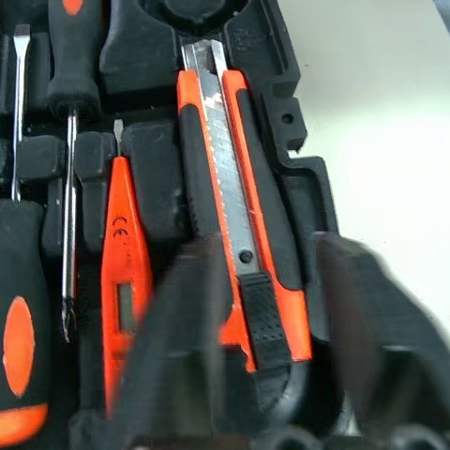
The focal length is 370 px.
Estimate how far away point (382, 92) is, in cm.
19.0
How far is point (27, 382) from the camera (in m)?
0.12
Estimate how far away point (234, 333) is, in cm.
12.1
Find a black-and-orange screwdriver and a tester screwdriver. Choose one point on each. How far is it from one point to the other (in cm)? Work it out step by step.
Black-and-orange screwdriver: pixel (125, 262), depth ≈ 13.4 cm
Tester screwdriver: pixel (12, 333), depth ≈ 12.3 cm
Gap in the image plane ≈ 4.2 cm
Depth gap = 13.4 − 12.3 = 1.1 cm
Distance = √(gap in the image plane² + depth gap²) = √(4.2² + 1.1²) = 4.3 cm
